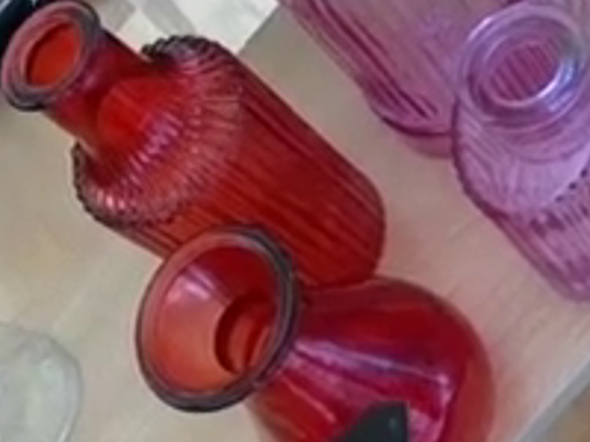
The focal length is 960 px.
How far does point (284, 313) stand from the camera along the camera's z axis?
0.207 meters

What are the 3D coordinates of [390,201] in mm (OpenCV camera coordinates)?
(34, -6, 329)

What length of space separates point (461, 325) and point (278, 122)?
78mm

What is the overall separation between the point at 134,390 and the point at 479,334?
13.5cm

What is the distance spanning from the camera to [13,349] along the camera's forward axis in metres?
0.369

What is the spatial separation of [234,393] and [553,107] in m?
0.098

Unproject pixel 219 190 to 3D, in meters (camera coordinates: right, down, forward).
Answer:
(-0.018, -0.008, 0.258)

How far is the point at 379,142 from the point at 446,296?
6.7cm

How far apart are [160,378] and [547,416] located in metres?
0.121

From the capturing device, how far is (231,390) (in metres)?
0.204

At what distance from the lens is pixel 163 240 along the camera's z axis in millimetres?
265

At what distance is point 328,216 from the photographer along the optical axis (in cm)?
29.3

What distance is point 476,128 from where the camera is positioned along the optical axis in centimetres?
23.3

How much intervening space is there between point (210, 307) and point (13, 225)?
0.451m

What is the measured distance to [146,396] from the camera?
354mm

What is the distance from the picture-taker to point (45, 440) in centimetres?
36.1

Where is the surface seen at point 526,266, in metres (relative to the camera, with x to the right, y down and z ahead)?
(0.073, 0.014, 0.292)

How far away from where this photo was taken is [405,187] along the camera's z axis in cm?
32.8
